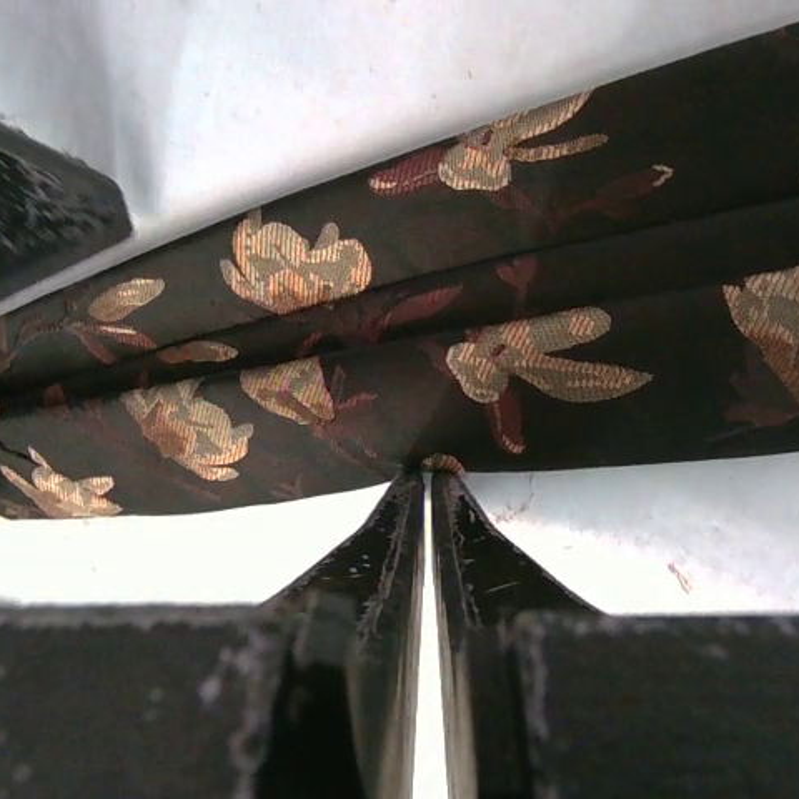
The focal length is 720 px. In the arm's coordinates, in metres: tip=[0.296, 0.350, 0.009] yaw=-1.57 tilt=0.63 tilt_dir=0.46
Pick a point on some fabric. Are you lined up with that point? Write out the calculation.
Fabric: at (773, 250)
Spot straight below the gripper: (428, 482)
Offset right in the picture ≈ 0.060 m
Offset up in the picture ≈ 0.051 m
Picture right, in the arm's axes = (cos(yaw), sin(yaw)) = (cos(-1.57), sin(-1.57)) = (0.001, -1.000)
Picture up, in the arm's axes = (-sin(yaw), cos(yaw)) = (1.000, 0.001)
Move = offset right × picture right + offset up × picture up = 0.060 × (0.001, -1.000) + 0.051 × (1.000, 0.001) = (0.051, -0.060) m
Target = tip + move = (0.296, 0.350) + (0.051, -0.060) = (0.347, 0.290) m
Length of the move = √(0.051² + (-0.060)²) = 0.079 m
Lined up (within 0.02 m)? 0.079 ≥ 0.02, so no
